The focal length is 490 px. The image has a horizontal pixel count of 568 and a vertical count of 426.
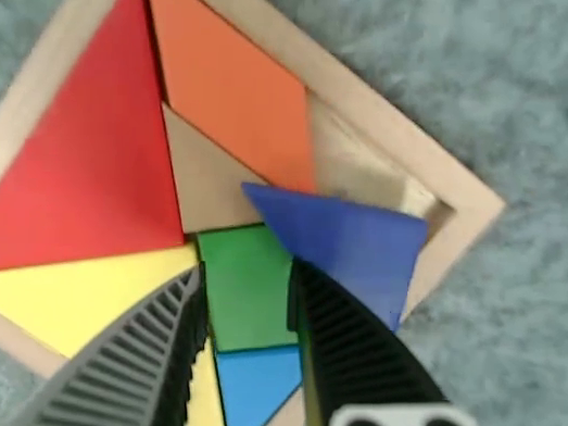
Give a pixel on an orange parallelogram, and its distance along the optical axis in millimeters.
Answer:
(229, 88), 111 millimeters

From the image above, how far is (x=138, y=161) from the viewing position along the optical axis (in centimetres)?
11.7

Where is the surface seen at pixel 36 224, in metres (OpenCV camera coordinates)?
(-0.062, 0.003, 0.122)

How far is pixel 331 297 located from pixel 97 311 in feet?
0.211

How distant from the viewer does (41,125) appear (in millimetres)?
113

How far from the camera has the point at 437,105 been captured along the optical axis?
117 mm

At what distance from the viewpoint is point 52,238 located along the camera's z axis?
0.403 ft

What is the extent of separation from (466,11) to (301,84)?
3.9cm

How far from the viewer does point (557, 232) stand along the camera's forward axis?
0.130m

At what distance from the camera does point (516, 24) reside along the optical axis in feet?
0.364

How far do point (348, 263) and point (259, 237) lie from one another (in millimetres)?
23

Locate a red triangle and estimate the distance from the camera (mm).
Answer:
(83,177), 118 mm

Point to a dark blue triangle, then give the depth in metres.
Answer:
[351, 242], 0.122 metres

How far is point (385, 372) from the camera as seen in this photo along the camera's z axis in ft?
0.294

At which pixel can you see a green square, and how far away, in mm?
(243,296), 129 mm

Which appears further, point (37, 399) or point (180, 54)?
point (180, 54)

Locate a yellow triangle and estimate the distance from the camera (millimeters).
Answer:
(83,296), 129 millimeters

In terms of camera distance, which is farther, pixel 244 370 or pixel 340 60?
pixel 244 370

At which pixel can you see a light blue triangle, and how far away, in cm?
[257, 381], 13.8 cm

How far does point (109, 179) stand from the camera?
119 mm

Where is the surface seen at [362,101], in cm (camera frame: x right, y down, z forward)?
(1.7, -2.5, 11.1)

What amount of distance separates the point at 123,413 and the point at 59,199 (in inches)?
2.44

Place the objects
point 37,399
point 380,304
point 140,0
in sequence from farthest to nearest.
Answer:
point 380,304 > point 140,0 > point 37,399
